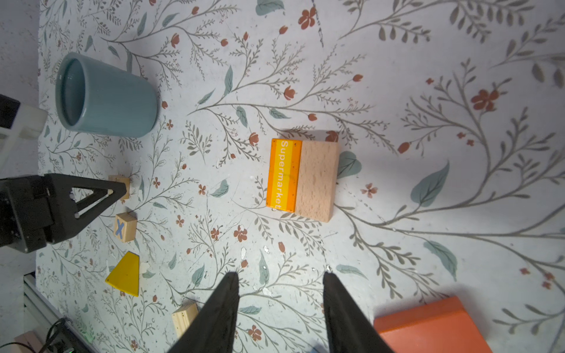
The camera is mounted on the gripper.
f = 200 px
Input: Please state where the teal cup is relative to the camera as three numbers (x, y, z) in millimetres, using axes x right, y down, z forward.
Output: [-182, -70, 207]
